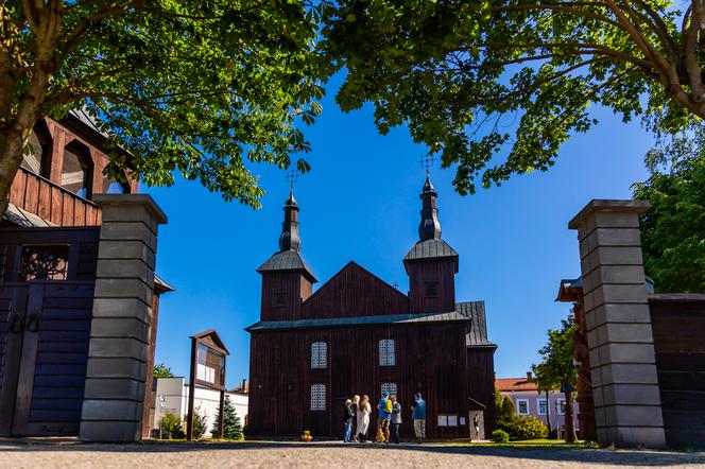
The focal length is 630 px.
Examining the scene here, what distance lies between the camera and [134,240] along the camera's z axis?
9.41m

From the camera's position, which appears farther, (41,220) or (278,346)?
(278,346)

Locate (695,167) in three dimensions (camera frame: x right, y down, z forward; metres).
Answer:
(14.13, -2.77, 25.72)

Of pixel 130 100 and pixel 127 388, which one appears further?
pixel 130 100

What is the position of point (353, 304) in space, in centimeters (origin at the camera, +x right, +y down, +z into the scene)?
(3, 416, 3741)

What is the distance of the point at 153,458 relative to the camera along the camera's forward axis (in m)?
6.16

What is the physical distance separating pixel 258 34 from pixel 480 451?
22.2 feet

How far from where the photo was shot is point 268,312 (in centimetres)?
3891

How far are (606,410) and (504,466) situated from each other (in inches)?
147

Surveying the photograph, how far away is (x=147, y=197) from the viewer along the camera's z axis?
9.46m

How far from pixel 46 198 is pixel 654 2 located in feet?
46.0

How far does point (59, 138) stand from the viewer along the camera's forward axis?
16.2m

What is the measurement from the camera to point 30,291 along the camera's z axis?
9.99 m

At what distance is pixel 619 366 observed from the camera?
8742 millimetres

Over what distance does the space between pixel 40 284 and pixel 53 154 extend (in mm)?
6919

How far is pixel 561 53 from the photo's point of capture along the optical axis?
12.1 metres

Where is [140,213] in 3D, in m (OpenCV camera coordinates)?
(-3.22, -0.31, 9.50)

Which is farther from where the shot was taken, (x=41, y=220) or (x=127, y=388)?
(x=41, y=220)

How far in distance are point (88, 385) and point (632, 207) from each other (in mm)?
8304

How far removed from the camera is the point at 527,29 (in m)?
11.9

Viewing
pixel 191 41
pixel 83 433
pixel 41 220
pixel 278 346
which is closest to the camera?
pixel 83 433

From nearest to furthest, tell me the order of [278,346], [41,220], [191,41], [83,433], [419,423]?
[83,433] → [191,41] → [41,220] → [419,423] → [278,346]

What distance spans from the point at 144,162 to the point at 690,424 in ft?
37.3
